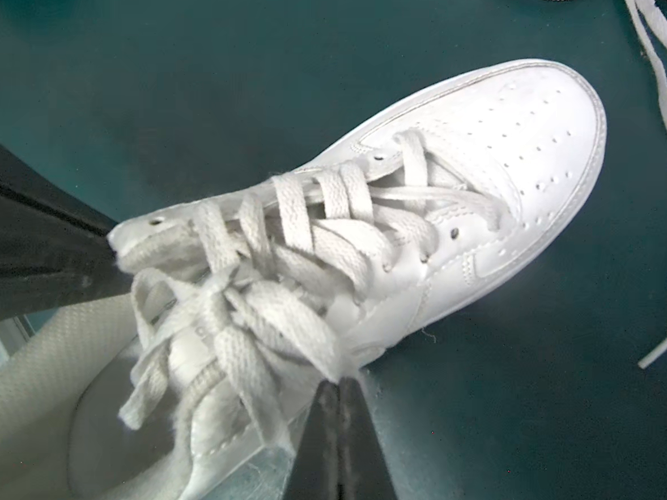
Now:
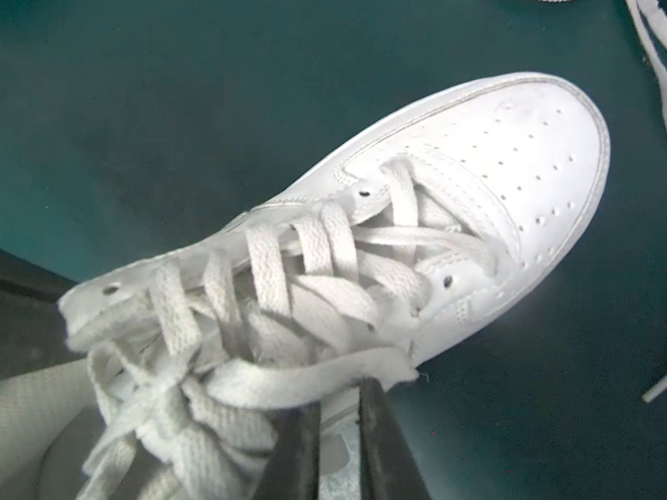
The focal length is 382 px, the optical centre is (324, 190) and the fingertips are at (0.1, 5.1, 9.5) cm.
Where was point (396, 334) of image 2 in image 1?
[408, 277]
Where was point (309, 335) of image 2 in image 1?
[330, 267]
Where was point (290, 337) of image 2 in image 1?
[314, 268]
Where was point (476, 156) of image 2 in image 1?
[481, 129]
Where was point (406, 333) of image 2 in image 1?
[417, 277]
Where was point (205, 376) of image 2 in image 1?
[244, 289]
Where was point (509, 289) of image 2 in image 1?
[511, 247]
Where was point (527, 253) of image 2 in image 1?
[528, 215]
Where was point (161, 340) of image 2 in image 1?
[202, 264]
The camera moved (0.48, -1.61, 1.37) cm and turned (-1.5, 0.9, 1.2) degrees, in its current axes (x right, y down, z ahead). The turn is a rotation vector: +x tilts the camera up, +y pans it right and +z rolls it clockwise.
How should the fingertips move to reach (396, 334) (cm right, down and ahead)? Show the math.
Match in image 1: (408, 277)
Lens distortion: small
With the camera's turn undone = (408, 277) rotated by (1.5, -0.9, -1.2) degrees = (403, 265)
Parallax in y = 265 - 334 = -69 px
Pixels from centre = 265 - 190 = 75 px
Depth = (focal length * move down - pixels from centre * move ahead) / parallax = (382 * (-1.61) - 75 * 1.37) / (-69) = (-615.02 - 102.75) / (-69) = -717.77 / (-69) = 10.4 cm
Right of the camera: about 2.0 cm
Down from the camera: about 3.7 cm
From the fingertips = (right, down, depth) - fingertips = (2.0, 3.7, 10.4) - (0.1, 5.1, 9.5) = (1.9, -1.4, 0.9) cm
Would the fingertips close on that exact spot? maybe
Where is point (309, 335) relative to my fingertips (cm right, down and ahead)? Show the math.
Match in image 1: (330, 267)
Lens distortion: small
With the camera's turn undone = (330, 267) rotated by (1.5, -0.9, -1.2) degrees = (325, 257)
Parallax in y = 257 - 335 = -78 px
Pixels from centre = 257 - 190 = 67 px
Depth = (focal length * move down - pixels from centre * move ahead) / parallax = (382 * (-1.61) - 67 * 1.37) / (-78) = (-615.02 - 91.79) / (-78) = -706.81 / (-78) = 9.1 cm
Right of the camera: about -0.3 cm
Down from the camera: about 3.2 cm
From the fingertips = (right, down, depth) - fingertips = (-0.3, 3.2, 9.1) - (0.1, 5.1, 9.5) = (-0.4, -1.9, -0.4) cm
Would the fingertips close on that exact spot? no
